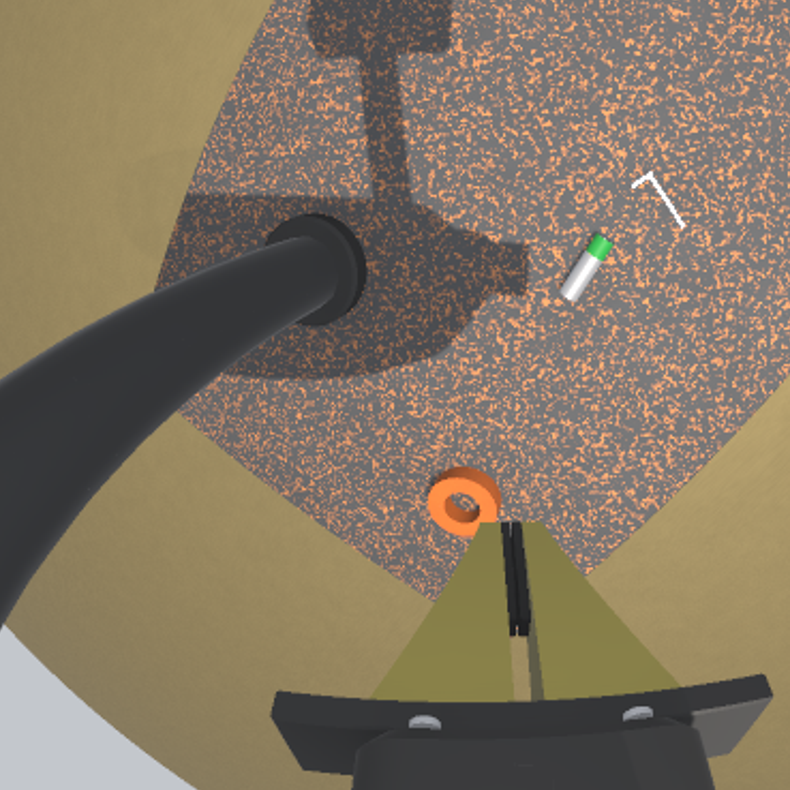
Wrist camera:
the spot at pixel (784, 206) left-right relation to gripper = right
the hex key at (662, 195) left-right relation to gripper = right
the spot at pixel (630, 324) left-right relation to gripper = right
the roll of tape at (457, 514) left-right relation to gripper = left
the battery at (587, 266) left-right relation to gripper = right
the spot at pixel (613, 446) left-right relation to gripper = right
